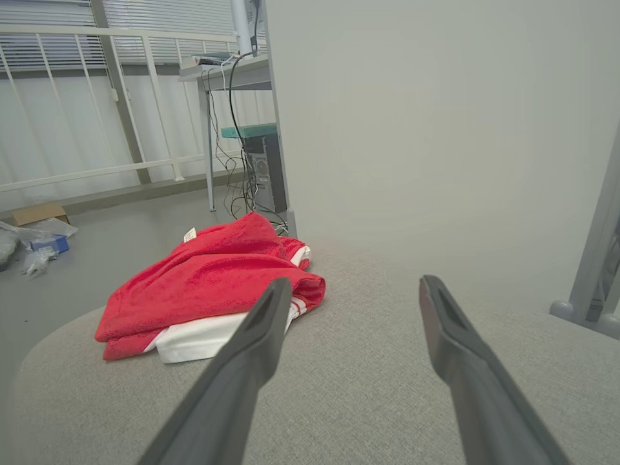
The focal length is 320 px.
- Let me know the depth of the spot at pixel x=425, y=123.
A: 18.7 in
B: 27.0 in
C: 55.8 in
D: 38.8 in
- B
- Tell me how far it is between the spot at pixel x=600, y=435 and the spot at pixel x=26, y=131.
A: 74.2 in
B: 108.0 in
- B
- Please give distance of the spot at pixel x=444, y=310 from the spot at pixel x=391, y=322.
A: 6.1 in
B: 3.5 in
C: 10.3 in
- C
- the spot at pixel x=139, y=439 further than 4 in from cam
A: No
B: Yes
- B
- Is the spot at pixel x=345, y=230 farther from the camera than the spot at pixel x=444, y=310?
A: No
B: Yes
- B
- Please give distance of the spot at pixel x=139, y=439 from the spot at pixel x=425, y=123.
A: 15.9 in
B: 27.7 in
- B
